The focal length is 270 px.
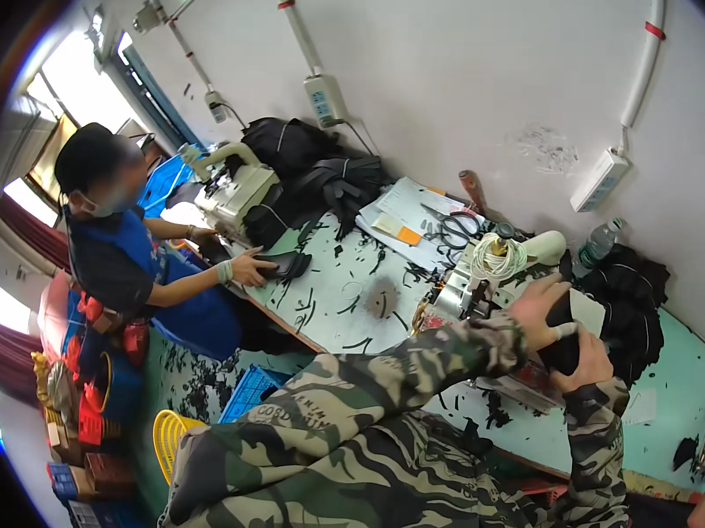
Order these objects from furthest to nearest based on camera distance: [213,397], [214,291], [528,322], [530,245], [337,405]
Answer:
1. [213,397]
2. [214,291]
3. [530,245]
4. [528,322]
5. [337,405]

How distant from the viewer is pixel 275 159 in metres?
0.87

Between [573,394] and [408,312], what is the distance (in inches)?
16.97

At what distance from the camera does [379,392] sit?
269 millimetres

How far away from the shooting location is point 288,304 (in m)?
0.74

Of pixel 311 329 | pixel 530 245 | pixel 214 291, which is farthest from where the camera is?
pixel 214 291

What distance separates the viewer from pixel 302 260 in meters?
0.75

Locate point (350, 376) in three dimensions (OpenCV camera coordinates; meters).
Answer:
(-0.005, 0.125, 0.283)

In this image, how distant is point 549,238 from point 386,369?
0.34 meters

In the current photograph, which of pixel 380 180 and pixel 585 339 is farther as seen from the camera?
pixel 380 180

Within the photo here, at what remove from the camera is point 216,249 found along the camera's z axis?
88.3 cm

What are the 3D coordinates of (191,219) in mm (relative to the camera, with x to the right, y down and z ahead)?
(-741, -214, 1074)

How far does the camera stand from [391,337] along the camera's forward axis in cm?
61.5

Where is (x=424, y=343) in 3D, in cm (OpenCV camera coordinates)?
(9.6, 10.7, 34.6)

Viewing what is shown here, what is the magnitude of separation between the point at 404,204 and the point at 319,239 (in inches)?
10.80

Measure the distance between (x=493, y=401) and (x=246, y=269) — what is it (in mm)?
738

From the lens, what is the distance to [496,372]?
0.946ft

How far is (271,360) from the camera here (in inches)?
60.54

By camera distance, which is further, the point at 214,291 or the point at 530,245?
the point at 214,291

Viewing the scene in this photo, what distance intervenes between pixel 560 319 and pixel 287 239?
30.86 inches

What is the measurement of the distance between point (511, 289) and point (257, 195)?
0.76 meters

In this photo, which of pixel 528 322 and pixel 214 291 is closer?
pixel 528 322

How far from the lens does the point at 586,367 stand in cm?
24.1
